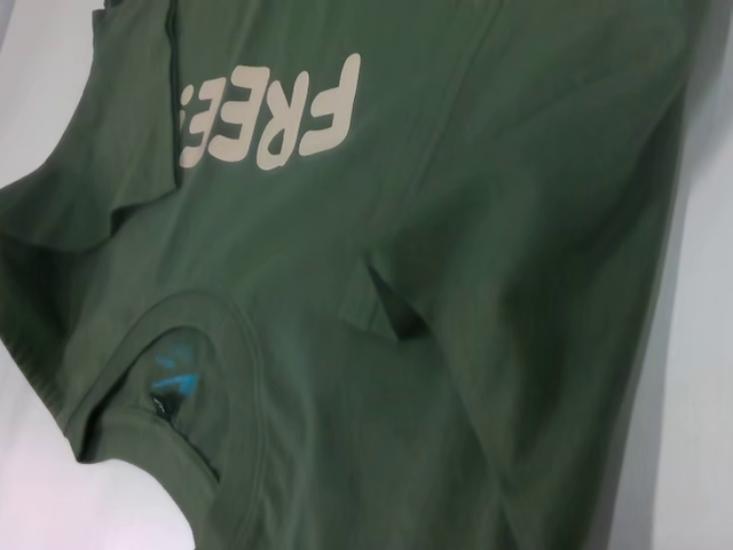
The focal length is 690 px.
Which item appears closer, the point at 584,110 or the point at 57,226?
the point at 584,110

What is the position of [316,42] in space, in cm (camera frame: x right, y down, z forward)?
(-2.8, -11.8, 35.0)

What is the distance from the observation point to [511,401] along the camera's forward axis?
0.718 ft

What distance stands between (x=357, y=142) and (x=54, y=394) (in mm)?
287

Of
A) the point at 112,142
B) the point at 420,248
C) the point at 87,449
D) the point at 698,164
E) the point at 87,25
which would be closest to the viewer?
the point at 698,164

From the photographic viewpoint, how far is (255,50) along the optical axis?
39.0 centimetres

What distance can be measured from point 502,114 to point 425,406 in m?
0.108

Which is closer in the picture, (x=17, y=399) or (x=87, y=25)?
(x=17, y=399)

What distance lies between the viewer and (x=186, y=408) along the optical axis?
1.165 ft

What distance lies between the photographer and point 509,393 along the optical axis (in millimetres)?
219

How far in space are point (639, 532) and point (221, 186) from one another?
271 mm

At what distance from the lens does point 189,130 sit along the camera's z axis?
426mm

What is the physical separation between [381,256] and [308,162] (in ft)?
0.264

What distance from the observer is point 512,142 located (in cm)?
24.3

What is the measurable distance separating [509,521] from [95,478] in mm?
288

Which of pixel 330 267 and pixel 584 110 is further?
pixel 330 267

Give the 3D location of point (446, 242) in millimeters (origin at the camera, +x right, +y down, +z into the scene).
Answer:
(27, -13, 252)

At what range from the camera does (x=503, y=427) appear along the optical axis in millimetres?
219

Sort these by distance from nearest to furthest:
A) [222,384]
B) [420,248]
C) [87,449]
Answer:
[420,248]
[222,384]
[87,449]

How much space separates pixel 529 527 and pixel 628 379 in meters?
0.054

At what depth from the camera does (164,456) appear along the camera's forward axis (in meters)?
0.358

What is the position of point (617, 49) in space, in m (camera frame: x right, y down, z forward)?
(0.078, -0.072, 0.222)

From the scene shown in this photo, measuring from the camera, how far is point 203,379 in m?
0.350
